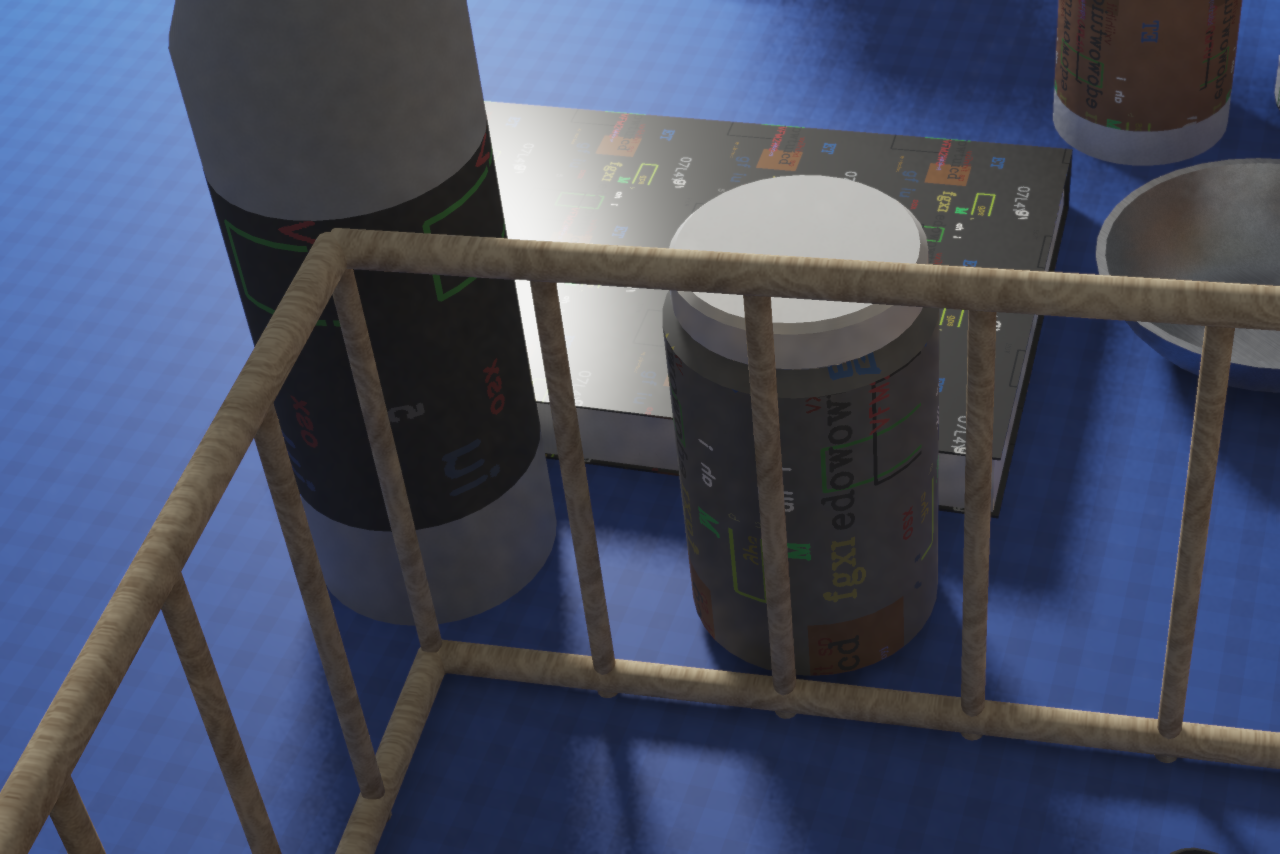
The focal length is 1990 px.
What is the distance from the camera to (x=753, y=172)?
714 millimetres

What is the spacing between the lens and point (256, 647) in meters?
0.598

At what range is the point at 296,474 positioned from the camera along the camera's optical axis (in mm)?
579

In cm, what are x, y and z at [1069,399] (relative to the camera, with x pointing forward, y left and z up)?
(64.6, -14.0, 0.9)

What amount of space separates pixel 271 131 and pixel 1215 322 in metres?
0.226

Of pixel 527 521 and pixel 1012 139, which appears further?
pixel 1012 139

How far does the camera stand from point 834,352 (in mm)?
487

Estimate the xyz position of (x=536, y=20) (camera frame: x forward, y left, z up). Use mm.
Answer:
(859, 45, 176)

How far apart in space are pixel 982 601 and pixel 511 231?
0.853ft

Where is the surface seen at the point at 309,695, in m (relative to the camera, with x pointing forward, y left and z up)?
(0.581, 0.097, -0.079)

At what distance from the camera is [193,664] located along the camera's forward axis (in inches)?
16.62

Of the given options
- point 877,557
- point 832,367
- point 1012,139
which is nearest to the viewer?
point 832,367

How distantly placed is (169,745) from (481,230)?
0.177 meters

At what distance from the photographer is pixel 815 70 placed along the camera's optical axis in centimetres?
80.8

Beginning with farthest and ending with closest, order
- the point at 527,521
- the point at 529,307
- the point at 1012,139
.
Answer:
the point at 1012,139, the point at 529,307, the point at 527,521

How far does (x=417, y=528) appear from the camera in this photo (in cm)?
57.1

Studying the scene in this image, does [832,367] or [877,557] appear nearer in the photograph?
[832,367]

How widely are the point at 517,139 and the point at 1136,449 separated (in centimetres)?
26.2

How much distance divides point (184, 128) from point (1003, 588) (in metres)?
0.414

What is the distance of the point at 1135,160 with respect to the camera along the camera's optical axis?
0.737 meters

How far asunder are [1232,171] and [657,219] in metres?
0.198

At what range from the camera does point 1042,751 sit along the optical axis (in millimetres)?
541
